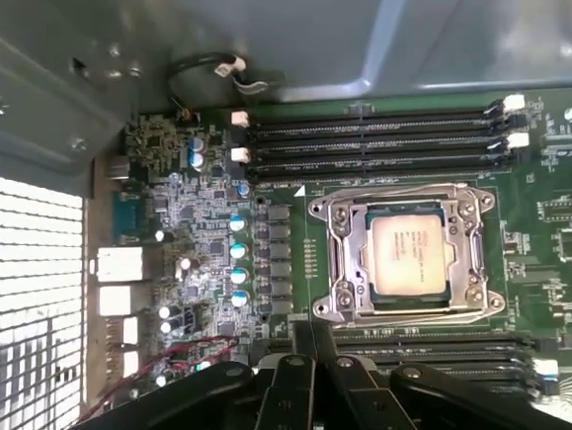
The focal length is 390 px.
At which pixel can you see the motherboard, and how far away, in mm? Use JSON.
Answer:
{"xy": [204, 242], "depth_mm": 223}

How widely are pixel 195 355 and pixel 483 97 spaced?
215mm

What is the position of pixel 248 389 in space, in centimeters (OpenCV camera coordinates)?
(-1.0, 4.7, 10.5)

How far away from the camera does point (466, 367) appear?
205mm

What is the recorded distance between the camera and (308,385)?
0.333 feet

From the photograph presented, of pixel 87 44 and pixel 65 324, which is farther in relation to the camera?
pixel 65 324

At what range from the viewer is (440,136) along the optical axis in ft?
0.72

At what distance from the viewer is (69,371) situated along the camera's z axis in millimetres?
175

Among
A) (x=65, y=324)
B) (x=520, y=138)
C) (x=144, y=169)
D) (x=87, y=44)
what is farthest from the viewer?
(x=144, y=169)

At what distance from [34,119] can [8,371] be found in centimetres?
9.2

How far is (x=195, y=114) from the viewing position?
0.23 meters

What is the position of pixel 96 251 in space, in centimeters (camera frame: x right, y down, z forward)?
(-9.7, 1.9, 19.8)

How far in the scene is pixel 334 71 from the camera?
204 mm

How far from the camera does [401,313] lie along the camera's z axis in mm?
208

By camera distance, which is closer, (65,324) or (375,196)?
(65,324)

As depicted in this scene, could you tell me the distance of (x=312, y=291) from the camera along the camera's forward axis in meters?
0.21

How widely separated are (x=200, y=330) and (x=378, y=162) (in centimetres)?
13.7

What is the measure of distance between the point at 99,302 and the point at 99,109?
0.10 m
